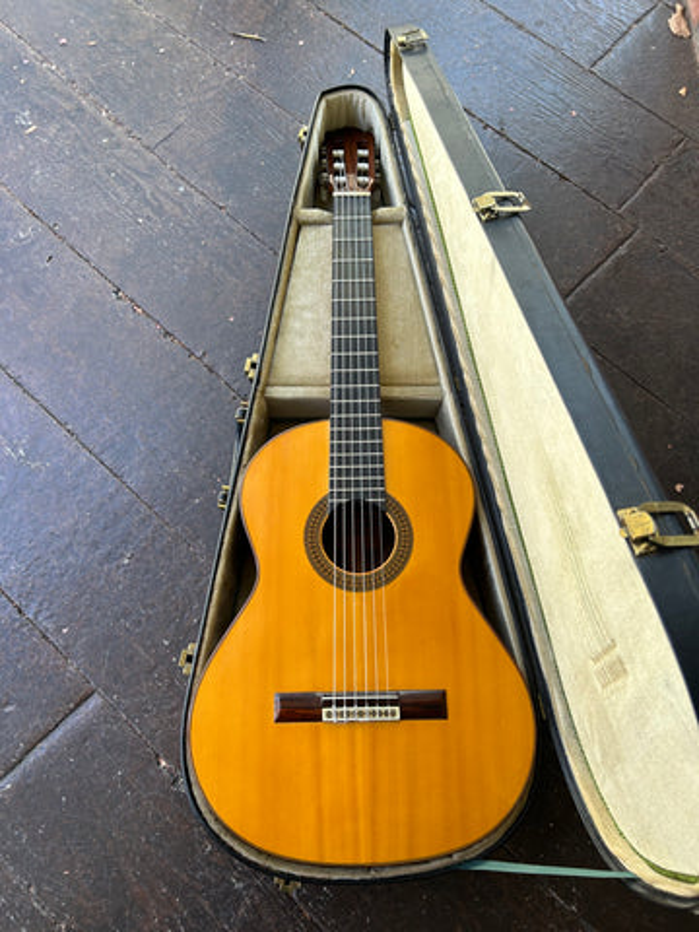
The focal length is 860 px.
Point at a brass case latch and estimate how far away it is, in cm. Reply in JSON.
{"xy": [499, 204], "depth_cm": 103.5}
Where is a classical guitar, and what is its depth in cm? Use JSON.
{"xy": [362, 626], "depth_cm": 100.1}
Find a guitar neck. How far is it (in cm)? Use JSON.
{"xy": [354, 360], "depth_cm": 113.8}
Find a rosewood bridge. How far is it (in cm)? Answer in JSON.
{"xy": [360, 705], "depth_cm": 96.8}
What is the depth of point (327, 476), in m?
1.082
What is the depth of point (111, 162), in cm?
151.1
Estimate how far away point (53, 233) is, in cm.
146.4
